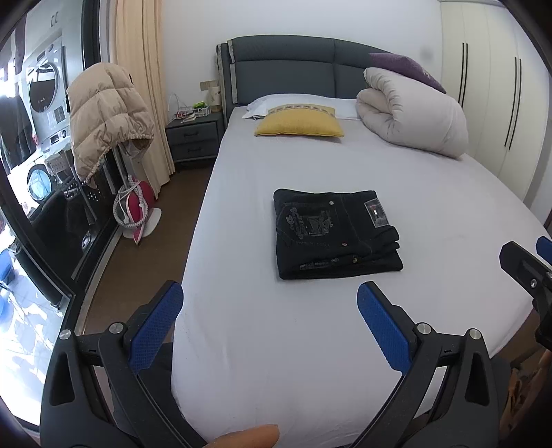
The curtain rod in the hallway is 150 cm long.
Tell me the distance between the white-sheeted bed at (311,345) and the point at (283,277). Around 12 cm.
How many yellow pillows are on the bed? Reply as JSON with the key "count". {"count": 1}
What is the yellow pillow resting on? The yellow pillow is resting on the bed.
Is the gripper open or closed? The gripper is open.
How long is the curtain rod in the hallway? 150 cm
Give an estimate of the distance between the grey padded headboard at (293,74) and the point at (406,148). Close to 120 cm.
Is the white-sheeted bed at (311,345) nearer the camera than the grey padded headboard at (293,74), or is it the reverse? The white-sheeted bed is closest.
